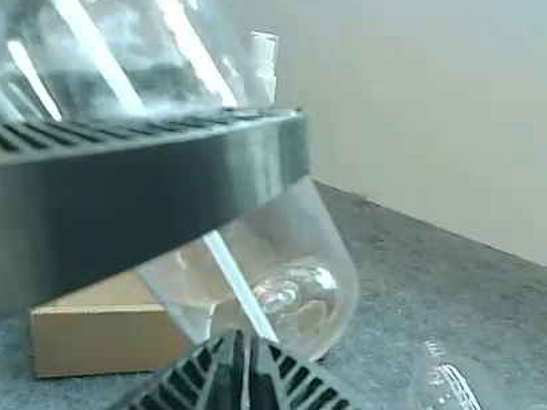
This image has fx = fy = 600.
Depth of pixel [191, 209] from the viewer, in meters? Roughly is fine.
Pixel [191, 209] sits about 0.08 m away.
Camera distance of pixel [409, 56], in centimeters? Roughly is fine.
I'd estimate 46 cm.
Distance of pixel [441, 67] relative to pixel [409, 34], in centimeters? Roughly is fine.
About 4 cm.
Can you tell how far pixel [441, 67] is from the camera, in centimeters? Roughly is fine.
45 cm from the camera.
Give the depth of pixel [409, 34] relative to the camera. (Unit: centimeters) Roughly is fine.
46 cm or so.
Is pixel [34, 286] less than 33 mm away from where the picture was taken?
no
